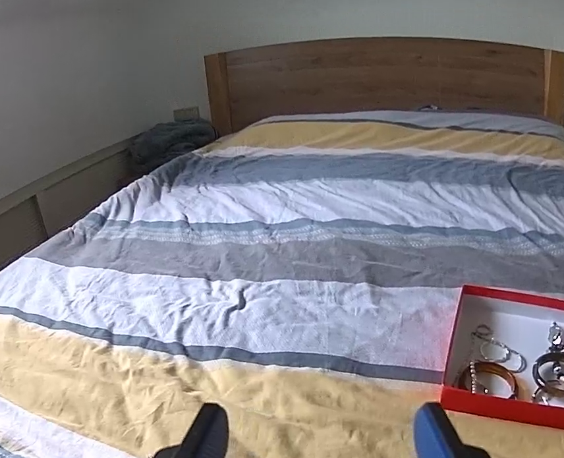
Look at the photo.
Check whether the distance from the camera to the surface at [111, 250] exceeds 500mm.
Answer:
Yep
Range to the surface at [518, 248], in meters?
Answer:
0.690m
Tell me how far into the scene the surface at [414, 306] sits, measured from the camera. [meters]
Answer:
0.563m
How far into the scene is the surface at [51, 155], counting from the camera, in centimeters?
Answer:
165.2cm
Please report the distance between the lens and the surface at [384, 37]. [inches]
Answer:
70.4in
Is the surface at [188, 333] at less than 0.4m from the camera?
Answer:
Nope
